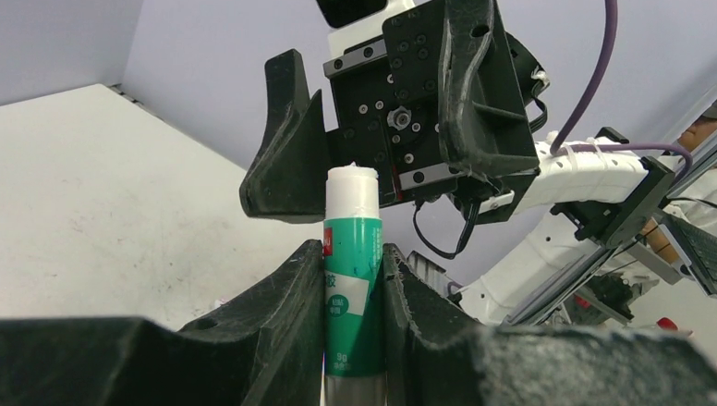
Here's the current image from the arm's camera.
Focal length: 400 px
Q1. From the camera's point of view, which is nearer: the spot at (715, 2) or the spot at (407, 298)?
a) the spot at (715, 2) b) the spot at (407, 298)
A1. b) the spot at (407, 298)

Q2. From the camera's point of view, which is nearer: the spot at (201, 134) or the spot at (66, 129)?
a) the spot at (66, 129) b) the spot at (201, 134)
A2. a) the spot at (66, 129)

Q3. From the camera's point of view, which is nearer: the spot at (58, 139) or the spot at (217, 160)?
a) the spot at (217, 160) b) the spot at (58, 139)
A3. b) the spot at (58, 139)

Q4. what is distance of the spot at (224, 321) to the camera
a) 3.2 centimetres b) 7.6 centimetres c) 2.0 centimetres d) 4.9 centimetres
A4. b) 7.6 centimetres

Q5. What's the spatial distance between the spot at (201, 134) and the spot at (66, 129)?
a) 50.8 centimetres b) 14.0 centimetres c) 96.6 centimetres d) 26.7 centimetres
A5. d) 26.7 centimetres

